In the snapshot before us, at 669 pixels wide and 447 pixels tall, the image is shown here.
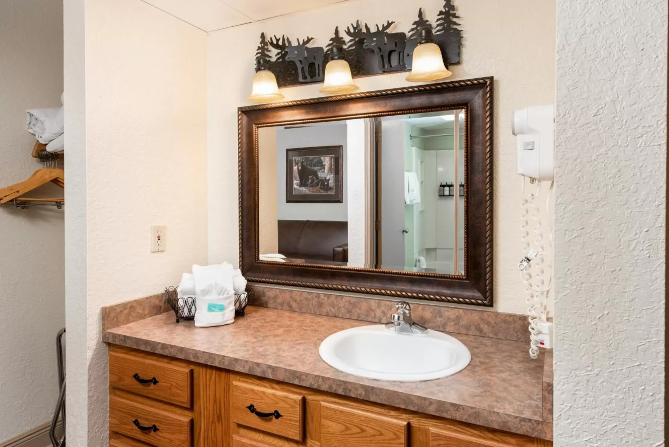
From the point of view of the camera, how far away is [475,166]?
1618 mm

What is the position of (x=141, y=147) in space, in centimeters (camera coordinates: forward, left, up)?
(186, 79, 31)

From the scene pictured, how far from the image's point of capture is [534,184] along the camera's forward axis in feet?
4.96

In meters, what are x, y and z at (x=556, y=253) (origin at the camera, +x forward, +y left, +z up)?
(0.80, -0.39, -0.05)

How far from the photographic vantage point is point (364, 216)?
6.00 ft

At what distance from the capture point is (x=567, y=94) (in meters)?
0.78

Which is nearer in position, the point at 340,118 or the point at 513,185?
the point at 513,185

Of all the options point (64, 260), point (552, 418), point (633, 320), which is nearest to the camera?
point (633, 320)

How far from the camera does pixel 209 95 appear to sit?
218 centimetres

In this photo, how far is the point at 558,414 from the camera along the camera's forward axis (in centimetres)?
81

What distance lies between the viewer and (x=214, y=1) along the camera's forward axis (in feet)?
6.01

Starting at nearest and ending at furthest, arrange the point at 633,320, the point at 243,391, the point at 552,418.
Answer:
the point at 633,320
the point at 552,418
the point at 243,391

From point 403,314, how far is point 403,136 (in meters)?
0.67

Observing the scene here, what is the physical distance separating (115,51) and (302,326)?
1282mm

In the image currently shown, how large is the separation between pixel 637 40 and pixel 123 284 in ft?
5.85

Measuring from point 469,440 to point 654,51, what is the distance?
907 mm

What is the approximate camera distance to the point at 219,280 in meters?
1.80

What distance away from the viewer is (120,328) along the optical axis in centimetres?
173

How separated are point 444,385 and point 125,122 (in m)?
1.51

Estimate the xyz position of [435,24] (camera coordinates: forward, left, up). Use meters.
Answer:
(1.67, -0.37, 0.73)

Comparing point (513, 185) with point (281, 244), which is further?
point (281, 244)

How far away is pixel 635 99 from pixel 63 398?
8.62 ft
